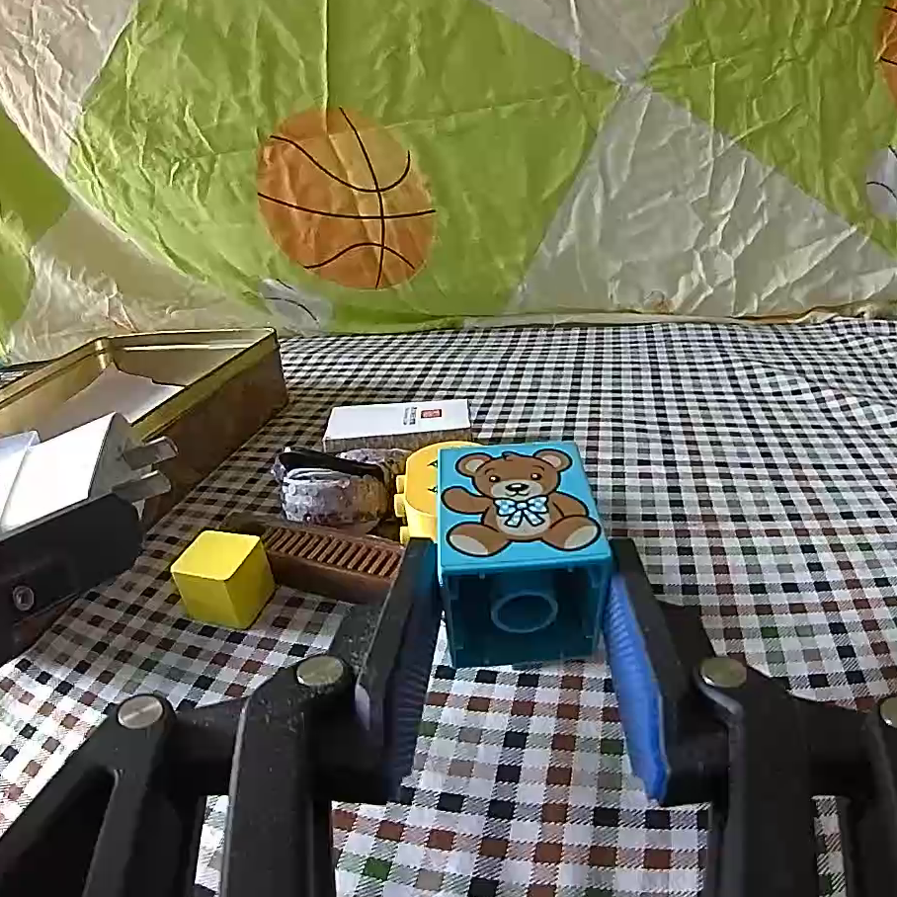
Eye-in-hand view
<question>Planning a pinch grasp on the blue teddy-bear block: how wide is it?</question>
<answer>about 3.1 centimetres</answer>
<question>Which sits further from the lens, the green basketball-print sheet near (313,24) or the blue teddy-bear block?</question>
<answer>the green basketball-print sheet</answer>
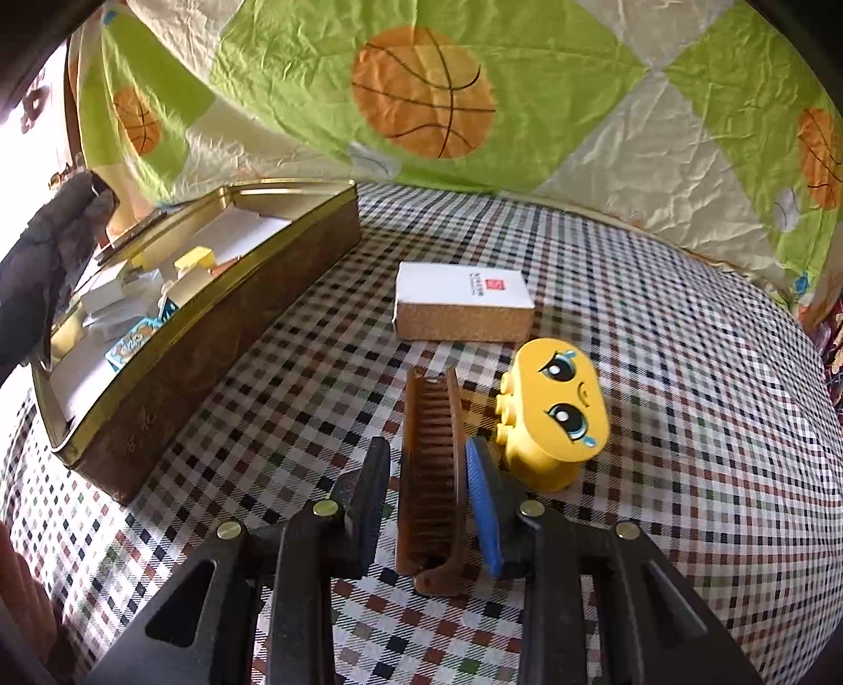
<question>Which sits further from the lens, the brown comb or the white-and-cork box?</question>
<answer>the white-and-cork box</answer>
